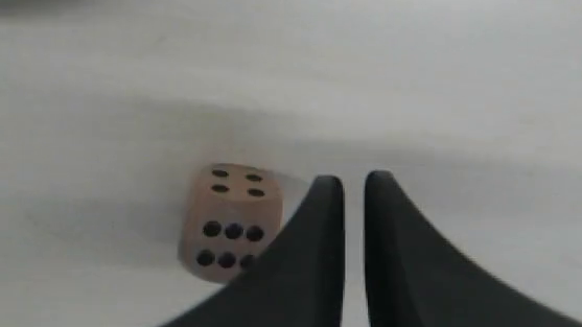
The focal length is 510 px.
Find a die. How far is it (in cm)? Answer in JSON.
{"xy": [235, 201], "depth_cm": 15.5}
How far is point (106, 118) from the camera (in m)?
0.165
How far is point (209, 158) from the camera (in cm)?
17.5
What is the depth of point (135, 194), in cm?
17.3
